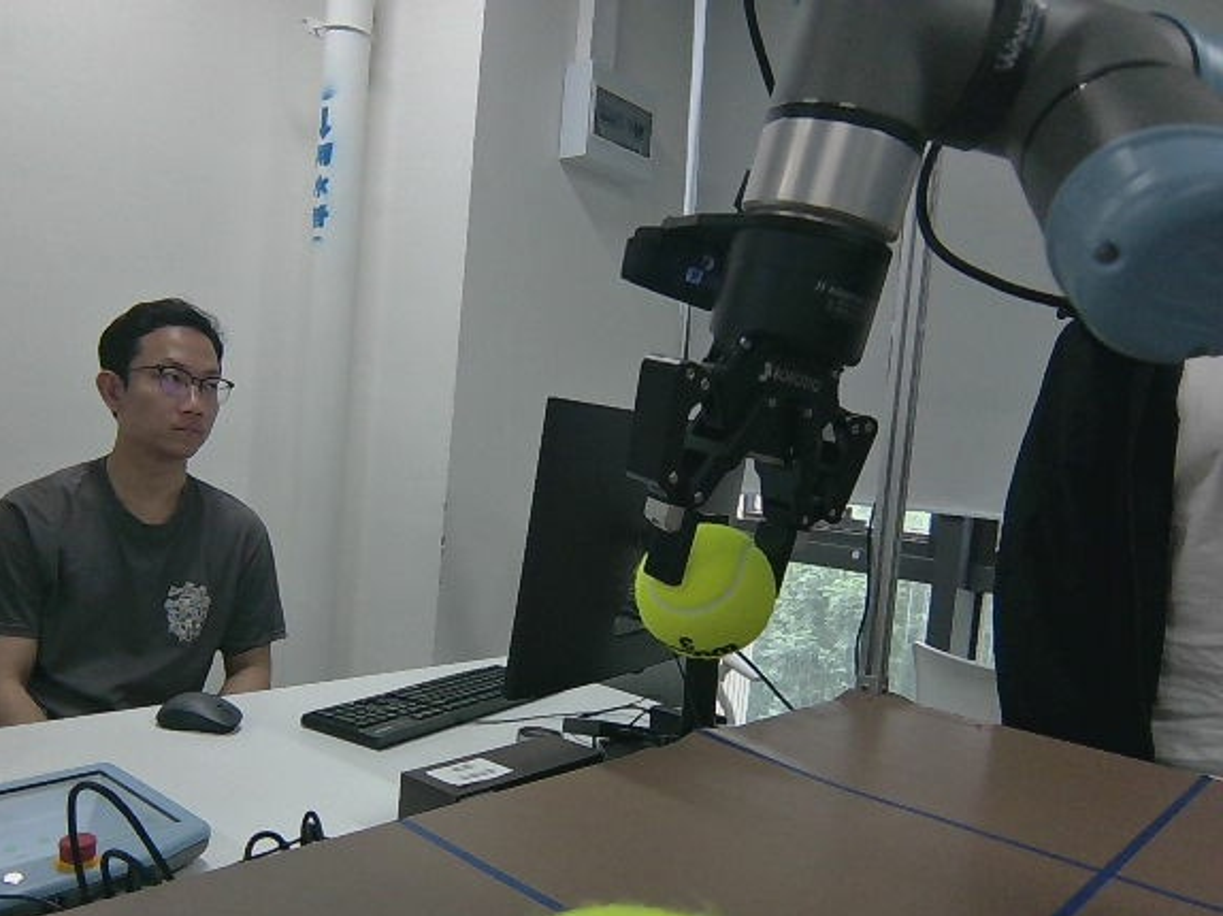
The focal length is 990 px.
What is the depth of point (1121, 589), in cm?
119.4
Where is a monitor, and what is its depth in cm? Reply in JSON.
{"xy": [580, 633], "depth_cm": 109.3}
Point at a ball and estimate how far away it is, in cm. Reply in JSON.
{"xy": [708, 616], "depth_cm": 46.4}
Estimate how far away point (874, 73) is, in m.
0.423
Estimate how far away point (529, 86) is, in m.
2.371
